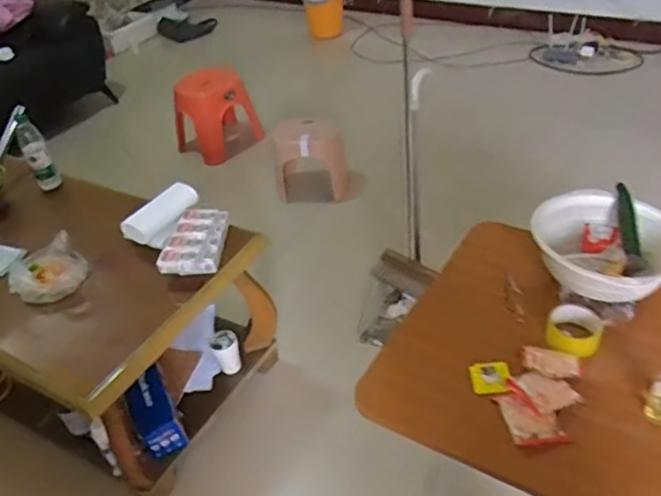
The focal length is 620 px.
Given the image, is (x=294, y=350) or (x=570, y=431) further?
(x=294, y=350)

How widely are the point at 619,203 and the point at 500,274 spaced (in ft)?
0.874

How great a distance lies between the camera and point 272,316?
1707 mm

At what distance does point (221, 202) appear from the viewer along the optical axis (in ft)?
7.650

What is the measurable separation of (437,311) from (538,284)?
0.205m

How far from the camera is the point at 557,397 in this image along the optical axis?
0.984 metres

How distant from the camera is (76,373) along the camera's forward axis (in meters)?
1.269

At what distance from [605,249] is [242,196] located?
4.720 ft

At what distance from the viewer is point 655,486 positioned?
88.2 centimetres

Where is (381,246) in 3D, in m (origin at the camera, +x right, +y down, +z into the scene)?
(0.194, -0.005, 2.343)

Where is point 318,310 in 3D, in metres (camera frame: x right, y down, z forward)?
(-0.033, 0.178, 1.785)

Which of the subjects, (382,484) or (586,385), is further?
(382,484)

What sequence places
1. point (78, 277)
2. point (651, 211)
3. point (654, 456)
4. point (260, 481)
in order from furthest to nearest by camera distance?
point (260, 481) → point (78, 277) → point (651, 211) → point (654, 456)

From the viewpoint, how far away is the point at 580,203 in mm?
1220

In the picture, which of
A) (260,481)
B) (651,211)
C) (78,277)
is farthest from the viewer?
(260,481)

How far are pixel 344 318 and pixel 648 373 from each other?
91.7 centimetres

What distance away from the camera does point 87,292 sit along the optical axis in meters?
1.420

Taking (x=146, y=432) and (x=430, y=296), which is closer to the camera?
(x=430, y=296)

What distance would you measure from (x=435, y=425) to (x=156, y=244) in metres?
0.786

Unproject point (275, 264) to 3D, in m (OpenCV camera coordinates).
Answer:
(-0.154, 0.046, 1.753)

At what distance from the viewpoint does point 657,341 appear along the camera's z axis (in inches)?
42.48

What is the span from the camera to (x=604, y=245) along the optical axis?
3.950ft

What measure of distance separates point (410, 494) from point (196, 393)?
2.055 ft
